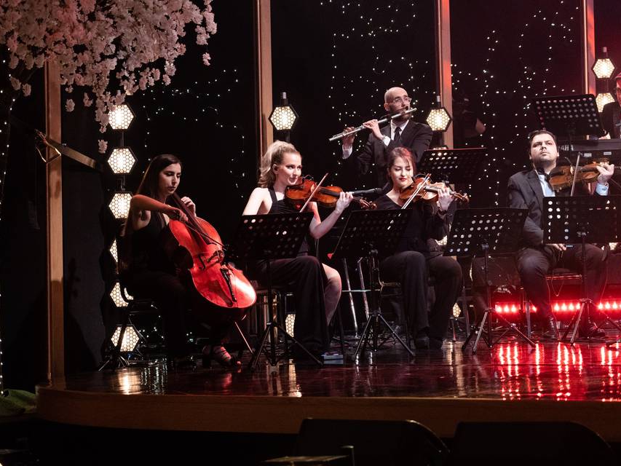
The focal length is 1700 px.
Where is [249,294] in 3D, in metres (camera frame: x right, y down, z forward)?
(-0.35, 0.35, 9.77)

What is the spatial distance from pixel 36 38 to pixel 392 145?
20.0ft

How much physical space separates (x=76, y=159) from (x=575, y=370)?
487 cm

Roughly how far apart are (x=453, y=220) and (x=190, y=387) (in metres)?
3.22

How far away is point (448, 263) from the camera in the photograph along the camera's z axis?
1142 cm

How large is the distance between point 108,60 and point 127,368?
106 inches

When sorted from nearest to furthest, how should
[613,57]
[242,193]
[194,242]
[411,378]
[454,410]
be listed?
[454,410]
[411,378]
[194,242]
[242,193]
[613,57]

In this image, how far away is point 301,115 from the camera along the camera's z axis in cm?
1459

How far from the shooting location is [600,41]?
1857 cm

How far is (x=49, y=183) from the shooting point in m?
11.0

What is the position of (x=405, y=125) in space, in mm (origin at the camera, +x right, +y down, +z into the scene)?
(774, -878, 13905)

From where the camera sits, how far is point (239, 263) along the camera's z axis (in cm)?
1180

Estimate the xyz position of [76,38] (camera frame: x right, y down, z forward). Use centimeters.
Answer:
(-111, -92, 806)

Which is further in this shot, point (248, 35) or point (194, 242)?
point (248, 35)

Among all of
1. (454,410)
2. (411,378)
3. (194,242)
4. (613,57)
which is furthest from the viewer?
(613,57)

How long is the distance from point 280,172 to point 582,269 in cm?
243

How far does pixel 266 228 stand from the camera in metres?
8.95

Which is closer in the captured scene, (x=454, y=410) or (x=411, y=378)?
(x=454, y=410)

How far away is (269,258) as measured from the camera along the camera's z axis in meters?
9.16

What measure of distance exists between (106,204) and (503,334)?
316cm

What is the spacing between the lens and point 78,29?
7.96 metres

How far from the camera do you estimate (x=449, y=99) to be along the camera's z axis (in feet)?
54.6

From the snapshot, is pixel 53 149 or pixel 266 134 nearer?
pixel 53 149
